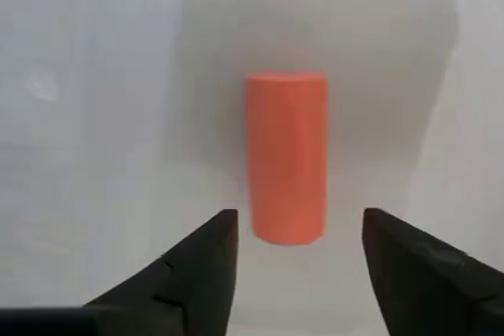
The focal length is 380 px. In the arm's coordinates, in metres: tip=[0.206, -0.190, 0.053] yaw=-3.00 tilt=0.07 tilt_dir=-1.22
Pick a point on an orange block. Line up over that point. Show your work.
Orange block: pixel (284, 156)
Spot straight below the gripper: (306, 203)
Gap right in the picture ≈ -0.007 m
Gap up in the picture ≈ 0.016 m
Picture right, in the arm's axes = (cos(yaw), sin(yaw)) = (cos(-3.00), sin(-3.00)) = (-0.990, -0.141)
Picture up, in the arm's axes = (-sin(yaw), cos(yaw)) = (0.141, -0.990)
Move = gap right * picture right + gap up * picture up = -0.007 * (-0.990, -0.141) + 0.016 * (0.141, -0.990) = (0.009, -0.015) m
New position = tip + move = (0.206, -0.190) + (0.009, -0.015) = (0.215, -0.205) m
Length of the move = sqrt(0.009^2 + (-0.015)^2) = 0.017 m
Lined up already (within 0.02 m)? 0.017 < 0.02, so yes
